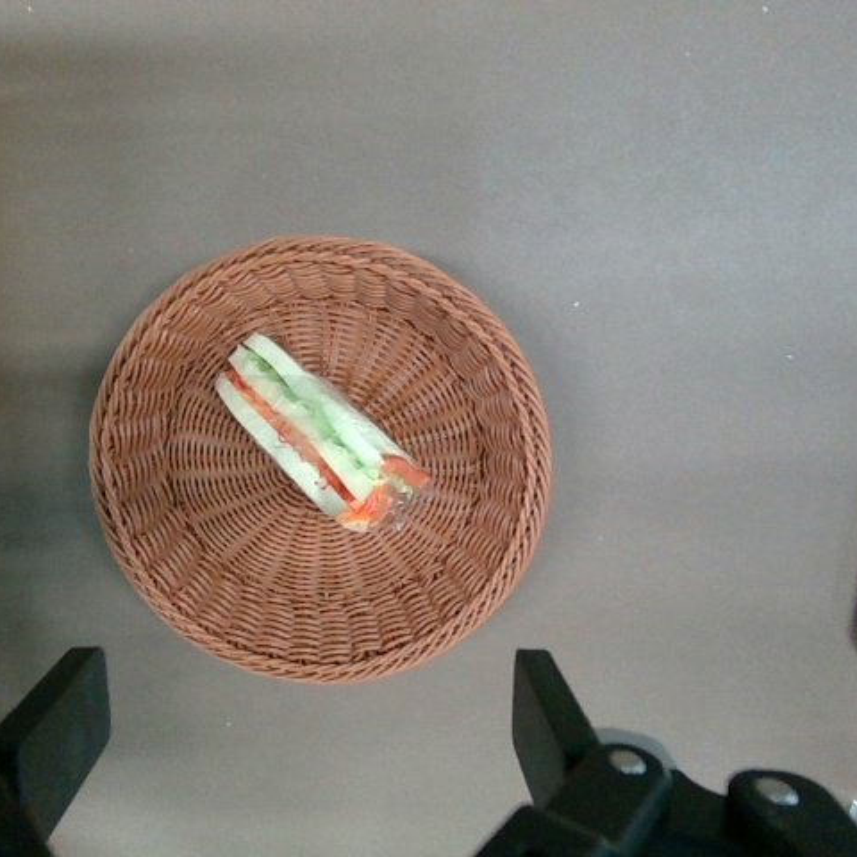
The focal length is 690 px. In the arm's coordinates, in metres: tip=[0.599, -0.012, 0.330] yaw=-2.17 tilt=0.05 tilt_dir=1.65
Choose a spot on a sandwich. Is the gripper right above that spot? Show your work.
Sandwich: pixel (318, 434)
Spot straight below the gripper: (356, 461)
Error right in the image ≈ -0.021 m
Error up in the image ≈ 0.011 m
Image right, in the arm's axes = (cos(yaw), sin(yaw)) = (cos(-2.17), sin(-2.17)) = (-0.564, -0.826)
Image up, in the arm's axes = (-sin(yaw), cos(yaw)) = (0.826, -0.564)
Move = error right × image right + error up × image up = -0.021 × (-0.564, -0.826) + 0.011 × (0.826, -0.564) = (0.021, 0.011) m
Goal = tip + move = (0.599, -0.012) + (0.021, 0.011) = (0.620, -0.001) m
Distance to move = √(0.021² + 0.011²) = 0.024 m
Lined up (within 0.02 m)? 0.024 ≥ 0.02, so no
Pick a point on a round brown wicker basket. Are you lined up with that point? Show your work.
Round brown wicker basket: pixel (149, 518)
Spot straight below the gripper: (356, 461)
Error right in the image ≈ -0.146 m
Error up in the image ≈ -0.060 m
Image right, in the arm's axes = (cos(yaw), sin(yaw)) = (cos(-2.17), sin(-2.17)) = (-0.564, -0.826)
Image up, in the arm's axes = (-sin(yaw), cos(yaw)) = (0.826, -0.564)
Move = error right × image right + error up × image up = -0.146 × (-0.564, -0.826) + (-0.060) × (0.826, -0.564) = (0.033, 0.154) m
Goal = tip + move = (0.599, -0.012) + (0.033, 0.154) = (0.632, 0.142) m
Distance to move = √(0.033² + 0.154²) = 0.157 m
Lined up (within 0.02 m)? 0.157 ≥ 0.02, so no
